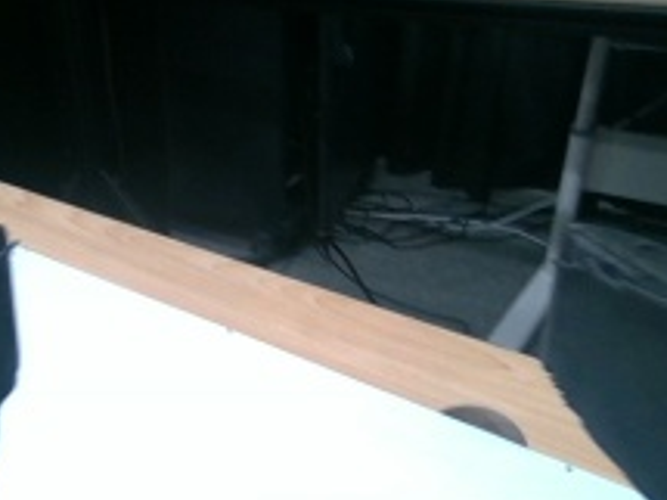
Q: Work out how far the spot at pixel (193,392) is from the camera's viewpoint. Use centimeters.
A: About 37.5 cm.
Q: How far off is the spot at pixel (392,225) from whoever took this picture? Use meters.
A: About 1.984 m.
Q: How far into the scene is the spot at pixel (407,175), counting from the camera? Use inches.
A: About 89.0 in.
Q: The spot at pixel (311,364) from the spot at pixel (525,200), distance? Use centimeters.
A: About 182.3 cm.
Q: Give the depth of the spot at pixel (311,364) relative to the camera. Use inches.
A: About 15.8 in.
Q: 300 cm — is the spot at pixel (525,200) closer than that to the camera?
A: Yes.
